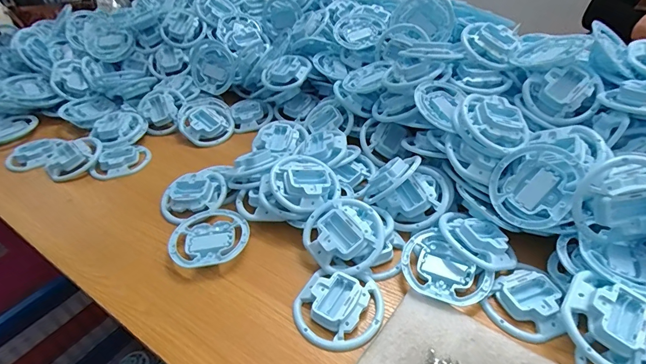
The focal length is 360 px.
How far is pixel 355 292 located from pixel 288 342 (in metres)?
0.09

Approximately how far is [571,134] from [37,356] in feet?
3.74

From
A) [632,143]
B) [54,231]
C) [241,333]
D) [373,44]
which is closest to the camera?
[241,333]

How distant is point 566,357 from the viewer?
37.5cm

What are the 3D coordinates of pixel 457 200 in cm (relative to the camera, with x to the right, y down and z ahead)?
(19.7, 2.7, 53.4)

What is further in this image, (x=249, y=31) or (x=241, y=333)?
(x=249, y=31)

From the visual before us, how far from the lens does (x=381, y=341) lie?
38.7 cm

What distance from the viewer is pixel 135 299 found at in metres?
0.45

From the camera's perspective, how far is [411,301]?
422 mm

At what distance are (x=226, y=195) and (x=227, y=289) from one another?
0.16 metres

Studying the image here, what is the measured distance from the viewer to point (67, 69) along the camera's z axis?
0.81 meters

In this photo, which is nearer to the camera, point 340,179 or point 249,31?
point 340,179

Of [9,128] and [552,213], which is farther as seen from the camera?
[9,128]

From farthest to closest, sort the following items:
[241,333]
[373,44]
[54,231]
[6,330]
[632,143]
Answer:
[6,330] → [373,44] → [54,231] → [632,143] → [241,333]

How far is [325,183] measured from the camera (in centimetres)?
52.0

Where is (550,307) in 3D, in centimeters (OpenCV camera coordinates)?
(25.0, 13.8, 39.8)

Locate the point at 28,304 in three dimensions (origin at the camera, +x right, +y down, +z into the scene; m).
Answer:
(-0.647, 0.270, 0.798)

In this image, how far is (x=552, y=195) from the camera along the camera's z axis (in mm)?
441

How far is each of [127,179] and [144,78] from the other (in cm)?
27.4

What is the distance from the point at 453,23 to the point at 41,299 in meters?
1.03

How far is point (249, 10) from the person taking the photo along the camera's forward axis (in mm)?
902

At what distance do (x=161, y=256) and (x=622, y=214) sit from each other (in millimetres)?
561

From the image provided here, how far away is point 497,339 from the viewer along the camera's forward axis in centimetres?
38.3
